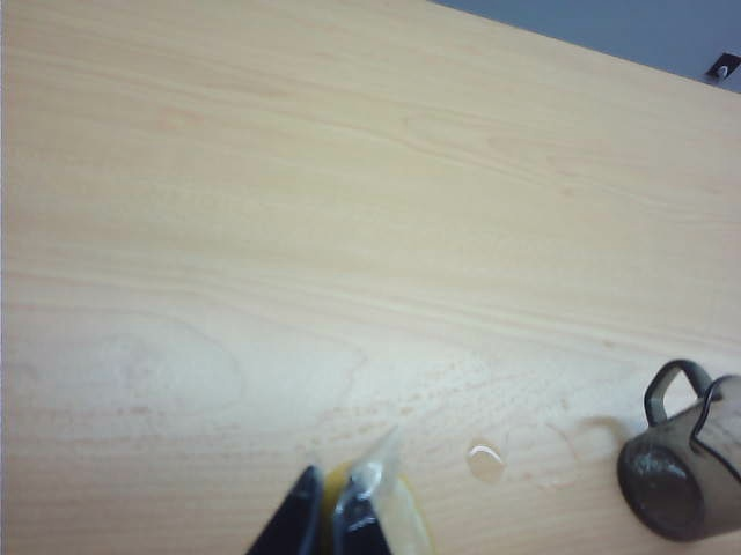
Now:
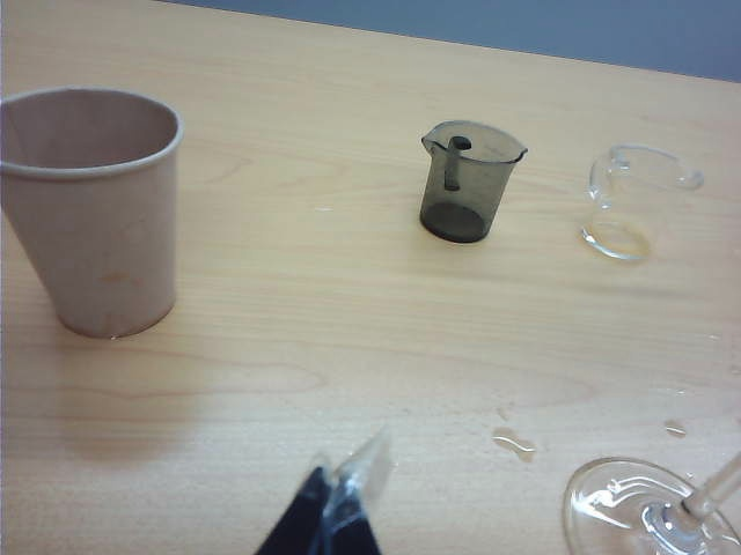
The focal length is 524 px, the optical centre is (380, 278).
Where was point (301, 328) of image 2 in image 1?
out of view
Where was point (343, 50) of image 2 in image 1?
[433, 58]
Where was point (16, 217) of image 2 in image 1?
out of view
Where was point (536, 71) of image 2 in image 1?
[661, 107]
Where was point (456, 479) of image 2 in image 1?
out of view
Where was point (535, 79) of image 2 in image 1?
[664, 125]
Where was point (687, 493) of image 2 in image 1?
out of view
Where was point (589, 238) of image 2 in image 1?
out of view
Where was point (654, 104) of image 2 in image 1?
out of view
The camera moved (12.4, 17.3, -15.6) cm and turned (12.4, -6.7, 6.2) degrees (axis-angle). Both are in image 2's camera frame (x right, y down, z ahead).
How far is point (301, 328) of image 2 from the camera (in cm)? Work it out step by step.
Same point in image 1: out of view, so can't triangulate
Depth ≈ 26.8 cm
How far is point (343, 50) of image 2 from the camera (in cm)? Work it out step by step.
Same point in image 1: (433, 58)
Lens distortion: small
Corrected for the turn = (433, 58) rotated by (-12.4, 6.7, -6.2) degrees = (473, 172)
Parallax in x = 473 - 343 = 130 px
Pixels from centre = 473 - 380 = 93 px
Depth = (focal length × move right - pixels from centre × move ahead) / parallax = (524 × 12.4 - 93 × (-15.6)) / 130 = (6497.6 - (-1450.8)) / 130 = 7948.4 / 130 = 61.1 cm
